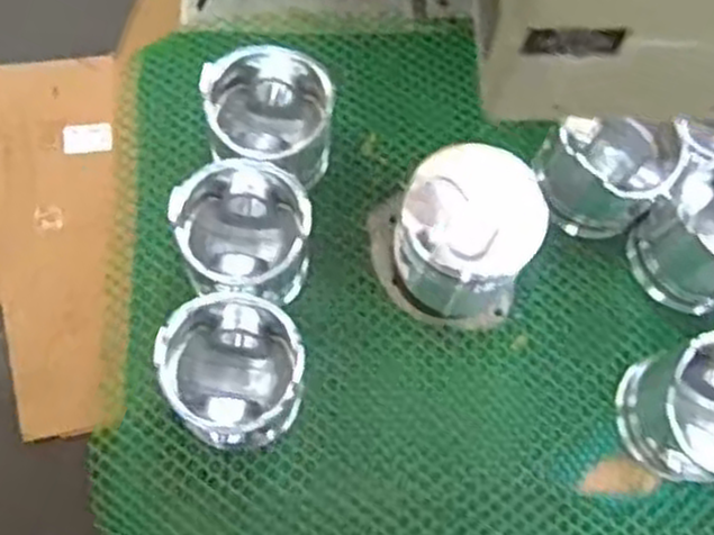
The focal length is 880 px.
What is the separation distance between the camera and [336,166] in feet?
2.260

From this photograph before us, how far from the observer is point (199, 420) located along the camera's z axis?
54.3 cm

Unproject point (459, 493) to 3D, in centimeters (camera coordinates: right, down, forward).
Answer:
(7.1, 15.7, 61.1)

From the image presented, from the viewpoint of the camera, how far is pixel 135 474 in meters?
0.604

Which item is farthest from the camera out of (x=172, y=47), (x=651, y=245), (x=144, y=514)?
(x=172, y=47)

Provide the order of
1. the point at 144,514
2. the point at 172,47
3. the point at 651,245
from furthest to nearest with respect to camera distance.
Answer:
the point at 172,47, the point at 651,245, the point at 144,514

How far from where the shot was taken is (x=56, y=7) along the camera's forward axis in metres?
2.189

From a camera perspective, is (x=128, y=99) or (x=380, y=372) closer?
(x=380, y=372)

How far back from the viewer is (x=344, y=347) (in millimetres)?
642

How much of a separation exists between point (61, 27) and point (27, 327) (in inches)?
42.59

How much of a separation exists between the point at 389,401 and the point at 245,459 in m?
0.110

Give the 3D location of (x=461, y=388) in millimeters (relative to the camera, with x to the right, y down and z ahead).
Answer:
(75, 87, 634)

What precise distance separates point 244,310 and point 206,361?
52 mm

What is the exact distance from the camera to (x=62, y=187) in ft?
5.111

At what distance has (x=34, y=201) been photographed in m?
1.533

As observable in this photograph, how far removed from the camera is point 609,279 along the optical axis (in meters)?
0.675

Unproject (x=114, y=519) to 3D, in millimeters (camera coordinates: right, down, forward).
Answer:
(-169, 176, 602)

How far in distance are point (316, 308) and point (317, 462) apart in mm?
113

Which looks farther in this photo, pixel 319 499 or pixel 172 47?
pixel 172 47

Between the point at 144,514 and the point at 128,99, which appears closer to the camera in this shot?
the point at 144,514

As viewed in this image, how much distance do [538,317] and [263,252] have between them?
21.0 cm

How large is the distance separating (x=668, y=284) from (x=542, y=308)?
100 millimetres

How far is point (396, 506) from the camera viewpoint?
1.986 feet
